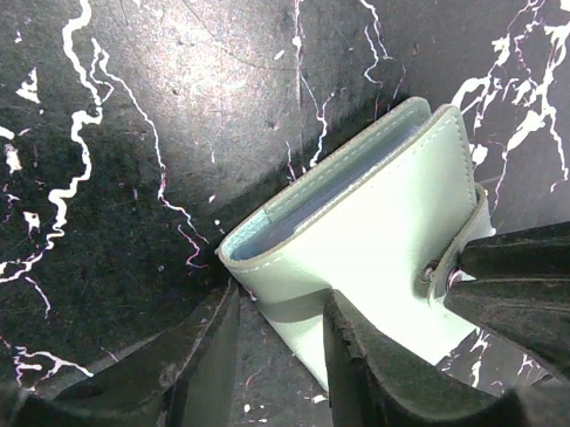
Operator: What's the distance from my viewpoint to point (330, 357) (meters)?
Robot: About 0.123 m
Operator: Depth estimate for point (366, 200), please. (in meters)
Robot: About 0.136 m
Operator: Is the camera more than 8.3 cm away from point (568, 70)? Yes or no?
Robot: Yes
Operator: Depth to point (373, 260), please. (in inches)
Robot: About 5.9 in
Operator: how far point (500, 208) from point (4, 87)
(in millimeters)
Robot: About 177 mm
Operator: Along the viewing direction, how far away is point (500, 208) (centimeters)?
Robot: About 20.3 cm
